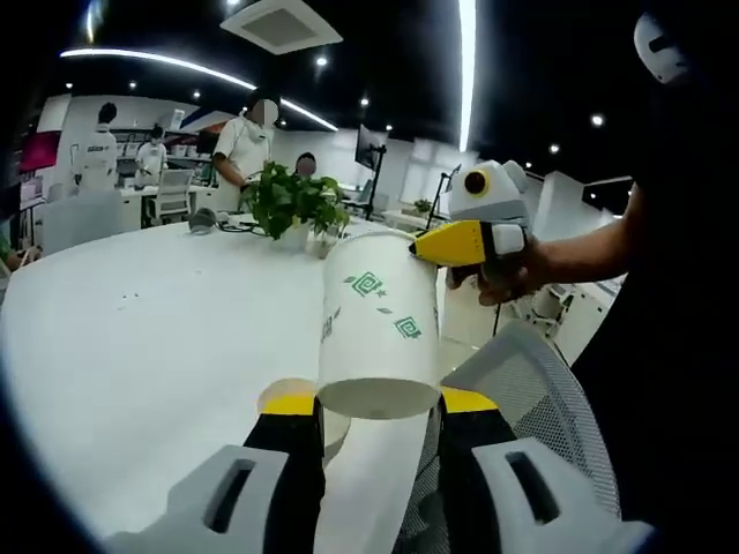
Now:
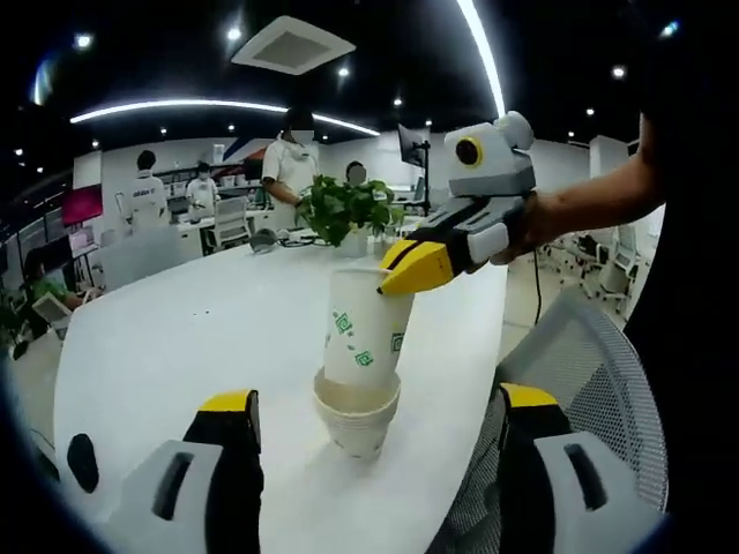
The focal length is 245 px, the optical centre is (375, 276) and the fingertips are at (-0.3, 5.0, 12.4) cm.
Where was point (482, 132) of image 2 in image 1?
[491, 169]
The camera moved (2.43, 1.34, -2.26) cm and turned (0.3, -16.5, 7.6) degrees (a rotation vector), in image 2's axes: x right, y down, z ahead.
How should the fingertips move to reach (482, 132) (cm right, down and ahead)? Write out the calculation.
Match in image 1: (491, 169)
Lens distortion: too large to triangulate
Depth by eye ~ 16.2 cm
Right of the camera ~ 8.8 cm
Down from the camera ~ -11.9 cm
From the fingertips = (right, down, depth) - fingertips = (8.8, -11.9, 16.2) - (-0.3, 5.0, 12.4) = (9.1, -16.9, 3.8) cm
Between the fingers? no
